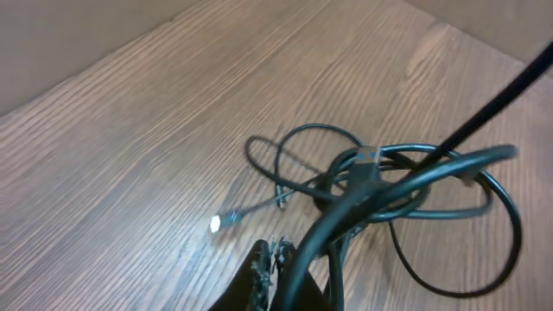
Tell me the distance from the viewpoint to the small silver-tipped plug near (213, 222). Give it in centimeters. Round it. 30
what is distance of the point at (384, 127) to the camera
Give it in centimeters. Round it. 42
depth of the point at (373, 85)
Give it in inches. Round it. 18
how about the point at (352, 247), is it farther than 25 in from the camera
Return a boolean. False
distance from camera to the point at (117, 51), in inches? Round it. 16
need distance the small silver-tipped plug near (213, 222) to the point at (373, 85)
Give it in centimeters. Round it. 34
